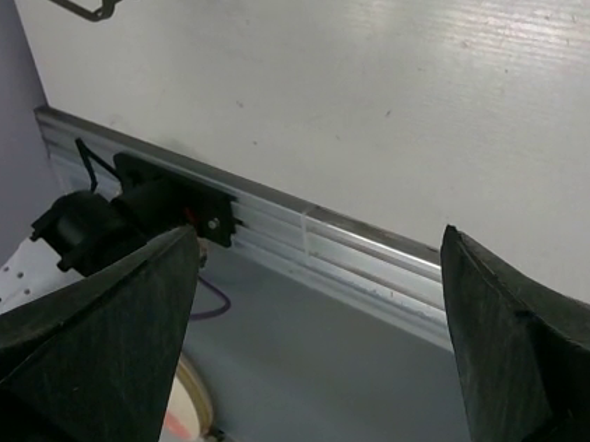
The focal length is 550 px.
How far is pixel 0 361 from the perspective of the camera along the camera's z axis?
69 millimetres

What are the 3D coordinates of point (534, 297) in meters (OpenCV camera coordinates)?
(0.042, 0.013, 0.094)

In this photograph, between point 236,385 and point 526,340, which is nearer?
point 526,340

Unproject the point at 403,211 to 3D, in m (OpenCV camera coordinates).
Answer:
(0.090, -0.008, 0.451)

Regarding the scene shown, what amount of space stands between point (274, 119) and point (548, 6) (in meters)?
0.26

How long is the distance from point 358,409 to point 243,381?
21.5 centimetres

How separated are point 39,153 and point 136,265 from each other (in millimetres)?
810

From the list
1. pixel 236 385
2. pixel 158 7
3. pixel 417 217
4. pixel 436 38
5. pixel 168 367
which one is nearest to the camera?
pixel 168 367

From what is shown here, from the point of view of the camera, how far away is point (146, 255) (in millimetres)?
122

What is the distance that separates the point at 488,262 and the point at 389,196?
34.3cm

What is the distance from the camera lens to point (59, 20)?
0.65m

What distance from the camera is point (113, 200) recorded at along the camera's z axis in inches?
24.33

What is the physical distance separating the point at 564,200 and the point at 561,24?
11.7 cm

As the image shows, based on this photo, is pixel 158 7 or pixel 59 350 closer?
pixel 59 350

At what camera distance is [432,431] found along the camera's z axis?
57.1cm

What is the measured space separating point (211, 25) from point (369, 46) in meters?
0.17

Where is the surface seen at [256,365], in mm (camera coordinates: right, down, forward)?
(-50, 191, 756)

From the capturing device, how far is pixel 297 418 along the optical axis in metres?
0.75

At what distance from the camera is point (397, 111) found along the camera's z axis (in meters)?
0.40

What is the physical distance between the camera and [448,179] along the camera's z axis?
0.41 m

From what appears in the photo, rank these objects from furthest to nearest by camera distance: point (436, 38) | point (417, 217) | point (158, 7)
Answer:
point (158, 7) → point (417, 217) → point (436, 38)

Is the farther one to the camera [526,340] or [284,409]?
[284,409]

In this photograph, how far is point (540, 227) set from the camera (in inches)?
14.76
